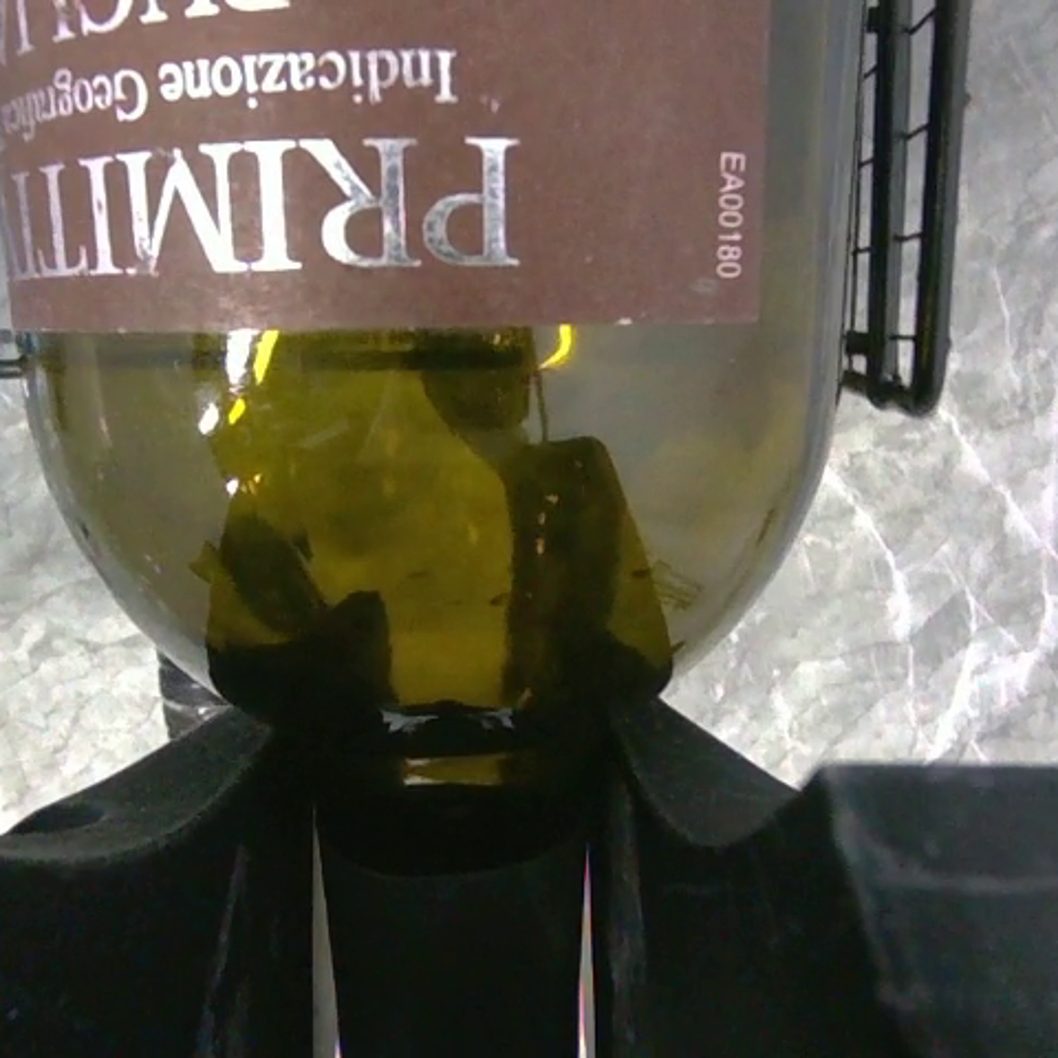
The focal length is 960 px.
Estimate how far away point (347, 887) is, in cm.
10.7
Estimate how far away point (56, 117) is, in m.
0.077
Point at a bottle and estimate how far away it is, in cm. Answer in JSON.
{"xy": [430, 241], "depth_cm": 7.3}
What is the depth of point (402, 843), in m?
0.103
